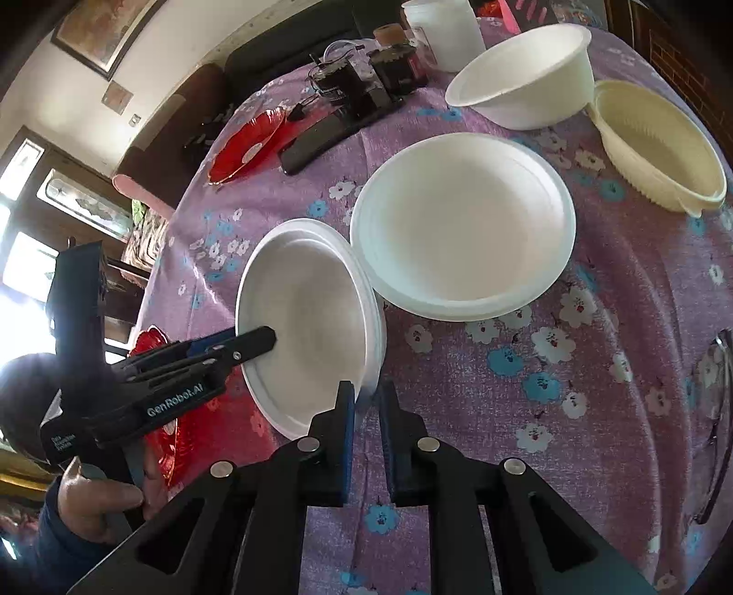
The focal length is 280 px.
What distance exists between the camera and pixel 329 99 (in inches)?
11.97

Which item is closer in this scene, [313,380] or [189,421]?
[313,380]

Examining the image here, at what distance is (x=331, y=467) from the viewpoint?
0.072 metres

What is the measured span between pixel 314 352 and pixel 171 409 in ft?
0.332

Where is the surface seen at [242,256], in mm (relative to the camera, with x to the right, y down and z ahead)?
(-132, -64, 285)

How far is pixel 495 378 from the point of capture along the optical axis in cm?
14.7

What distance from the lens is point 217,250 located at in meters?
0.315

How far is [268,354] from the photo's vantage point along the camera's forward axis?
191 mm

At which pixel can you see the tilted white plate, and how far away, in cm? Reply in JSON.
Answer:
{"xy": [312, 320], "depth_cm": 18.6}

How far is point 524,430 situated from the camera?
131 millimetres

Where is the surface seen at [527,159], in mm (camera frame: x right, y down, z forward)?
(99, -94, 128)

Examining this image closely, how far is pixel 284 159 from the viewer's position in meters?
0.294

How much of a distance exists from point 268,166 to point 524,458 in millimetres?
405

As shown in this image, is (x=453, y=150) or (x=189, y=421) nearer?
(x=453, y=150)

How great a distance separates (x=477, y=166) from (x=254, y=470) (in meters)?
0.202

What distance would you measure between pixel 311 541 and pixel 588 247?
0.283 m

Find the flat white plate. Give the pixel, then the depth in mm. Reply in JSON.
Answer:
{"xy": [462, 229], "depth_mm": 173}

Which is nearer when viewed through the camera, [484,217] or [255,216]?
[484,217]

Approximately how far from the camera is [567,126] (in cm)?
15.7

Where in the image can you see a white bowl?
(527, 73)
